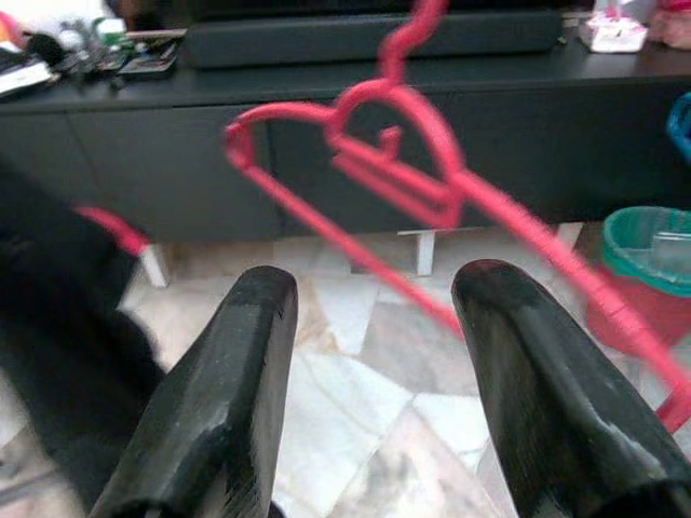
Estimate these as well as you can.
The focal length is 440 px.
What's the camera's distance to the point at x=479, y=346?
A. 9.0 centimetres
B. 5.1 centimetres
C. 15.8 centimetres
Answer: A.
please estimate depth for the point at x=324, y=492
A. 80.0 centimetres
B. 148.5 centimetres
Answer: A.
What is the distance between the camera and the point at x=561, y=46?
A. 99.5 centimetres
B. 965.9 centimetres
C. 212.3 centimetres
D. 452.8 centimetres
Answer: A.
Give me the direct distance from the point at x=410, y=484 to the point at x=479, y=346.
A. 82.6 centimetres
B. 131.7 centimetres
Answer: A.
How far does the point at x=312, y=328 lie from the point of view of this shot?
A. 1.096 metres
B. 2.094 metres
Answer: A.
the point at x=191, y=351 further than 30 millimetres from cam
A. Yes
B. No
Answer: A.
